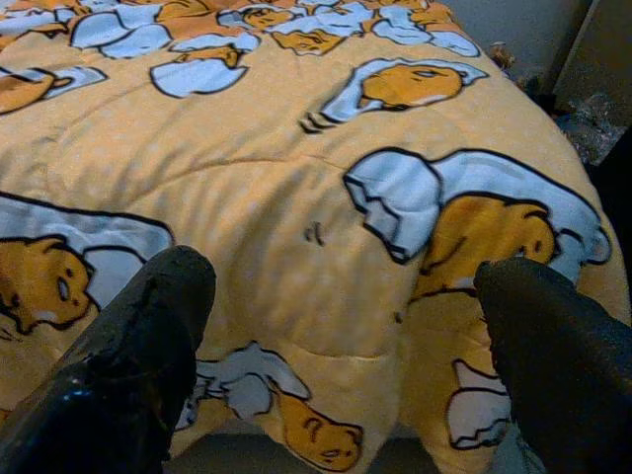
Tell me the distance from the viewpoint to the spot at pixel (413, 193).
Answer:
0.401 m
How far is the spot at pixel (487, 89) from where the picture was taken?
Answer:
0.512 m
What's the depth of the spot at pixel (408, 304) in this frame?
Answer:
0.423 m
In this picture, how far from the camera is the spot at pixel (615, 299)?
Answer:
0.474 m
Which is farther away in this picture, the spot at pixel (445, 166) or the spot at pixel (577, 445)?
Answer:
The spot at pixel (445, 166)
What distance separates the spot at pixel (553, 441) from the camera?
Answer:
0.072 m
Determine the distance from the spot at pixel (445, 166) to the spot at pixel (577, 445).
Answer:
0.367 m
